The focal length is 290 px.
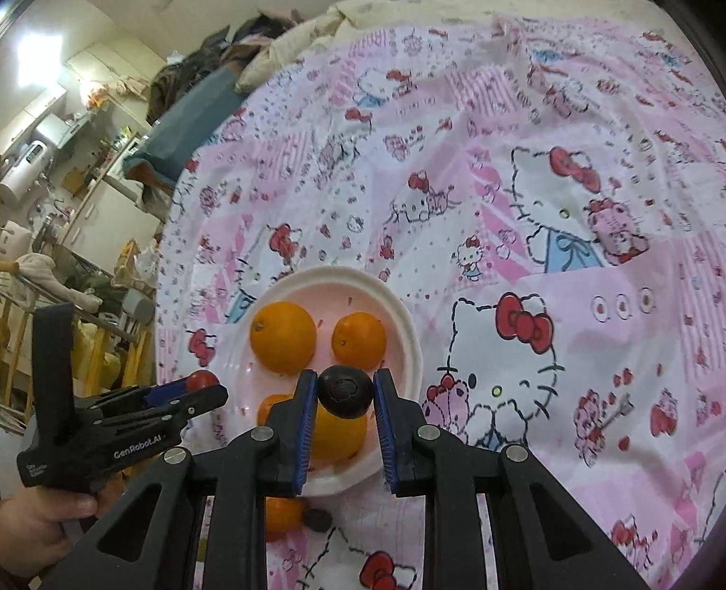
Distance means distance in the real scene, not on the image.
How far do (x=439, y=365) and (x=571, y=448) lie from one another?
0.376 feet

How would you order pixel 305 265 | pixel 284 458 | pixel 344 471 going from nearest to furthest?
pixel 284 458 → pixel 344 471 → pixel 305 265

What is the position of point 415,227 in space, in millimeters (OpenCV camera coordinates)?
(48, -62, 260)

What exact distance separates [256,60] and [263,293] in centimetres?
71.3

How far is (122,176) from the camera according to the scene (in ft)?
5.712

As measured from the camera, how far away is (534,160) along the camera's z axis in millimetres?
218

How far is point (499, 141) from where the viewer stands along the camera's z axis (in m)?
0.250

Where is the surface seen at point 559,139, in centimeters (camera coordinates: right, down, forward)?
(19.4, -15.3, 20.8)

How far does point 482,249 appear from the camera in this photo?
21.3cm

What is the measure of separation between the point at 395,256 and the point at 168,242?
38.5cm

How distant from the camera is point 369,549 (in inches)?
6.06

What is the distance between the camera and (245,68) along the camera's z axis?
1.921 ft

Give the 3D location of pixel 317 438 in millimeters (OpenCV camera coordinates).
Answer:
(-29, 93, 172)

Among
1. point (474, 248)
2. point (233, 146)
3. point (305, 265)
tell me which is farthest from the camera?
point (233, 146)

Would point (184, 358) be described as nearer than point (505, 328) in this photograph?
No

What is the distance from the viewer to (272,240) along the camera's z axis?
0.341 m

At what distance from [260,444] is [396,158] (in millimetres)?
319

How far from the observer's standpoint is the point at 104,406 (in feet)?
0.479

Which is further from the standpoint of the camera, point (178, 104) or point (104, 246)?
point (104, 246)

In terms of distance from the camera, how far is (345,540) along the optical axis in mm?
165

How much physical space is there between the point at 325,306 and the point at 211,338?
15.3cm

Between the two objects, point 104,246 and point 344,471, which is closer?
point 344,471

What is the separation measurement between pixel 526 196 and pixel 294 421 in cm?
24.1
